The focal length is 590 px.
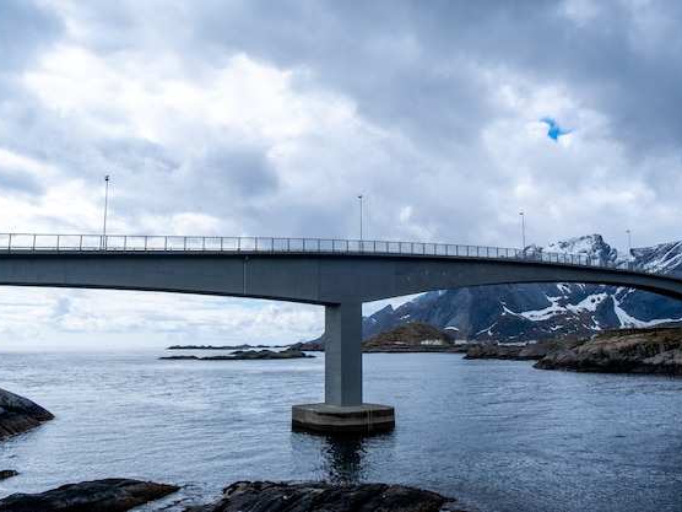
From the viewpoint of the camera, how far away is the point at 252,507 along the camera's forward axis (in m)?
20.1

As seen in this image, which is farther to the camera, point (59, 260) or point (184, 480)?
point (59, 260)

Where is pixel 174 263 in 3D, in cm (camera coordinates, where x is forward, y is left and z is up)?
(3717, 1048, -47)

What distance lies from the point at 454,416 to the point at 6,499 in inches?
1369

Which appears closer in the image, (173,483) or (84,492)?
(84,492)

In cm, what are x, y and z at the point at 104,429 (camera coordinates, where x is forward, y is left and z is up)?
(4403, 1759, -1290)

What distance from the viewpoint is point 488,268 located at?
156 feet

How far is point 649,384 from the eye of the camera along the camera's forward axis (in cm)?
7661

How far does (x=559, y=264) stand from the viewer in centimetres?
5329

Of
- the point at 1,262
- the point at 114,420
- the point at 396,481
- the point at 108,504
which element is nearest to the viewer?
the point at 108,504

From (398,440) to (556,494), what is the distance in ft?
43.9

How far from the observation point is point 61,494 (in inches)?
855

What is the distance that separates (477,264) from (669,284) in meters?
31.2

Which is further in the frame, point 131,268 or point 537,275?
point 537,275

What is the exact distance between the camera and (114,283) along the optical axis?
36.0 m

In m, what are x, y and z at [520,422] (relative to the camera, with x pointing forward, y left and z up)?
(44.34, -13.68, -12.70)

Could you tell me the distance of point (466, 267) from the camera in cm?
4644

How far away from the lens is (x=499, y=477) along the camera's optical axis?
89.0 feet

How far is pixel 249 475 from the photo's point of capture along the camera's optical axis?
28.3 m

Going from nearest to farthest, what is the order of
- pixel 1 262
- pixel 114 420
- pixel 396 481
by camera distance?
pixel 396 481 < pixel 1 262 < pixel 114 420

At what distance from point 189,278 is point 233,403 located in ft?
92.8

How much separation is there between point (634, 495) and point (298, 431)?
21843 millimetres

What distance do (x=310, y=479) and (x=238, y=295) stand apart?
48.9 feet
